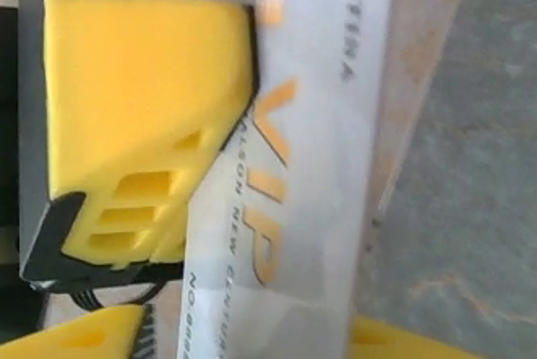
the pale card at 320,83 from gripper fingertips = 1.7 in
